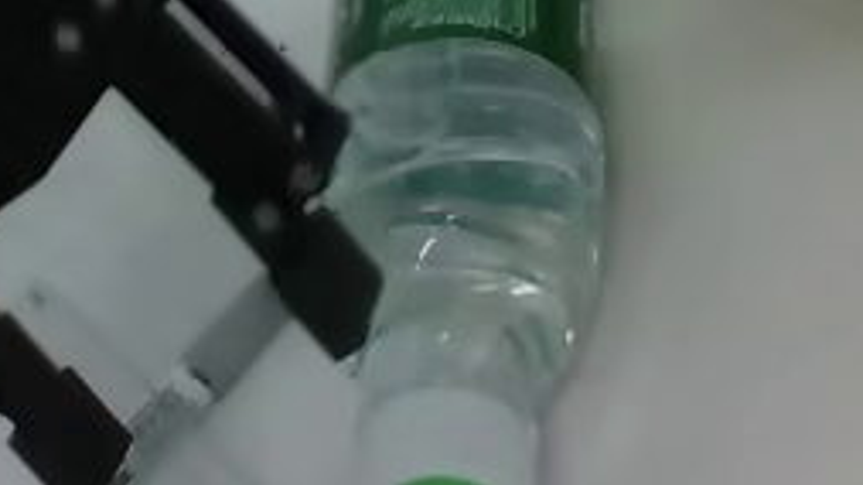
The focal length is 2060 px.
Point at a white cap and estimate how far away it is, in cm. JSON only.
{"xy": [448, 455], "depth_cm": 36.2}
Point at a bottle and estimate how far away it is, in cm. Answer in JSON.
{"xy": [469, 169], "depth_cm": 39.8}
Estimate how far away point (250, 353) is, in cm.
46.8
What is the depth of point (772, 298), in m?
0.401
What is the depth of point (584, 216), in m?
0.405
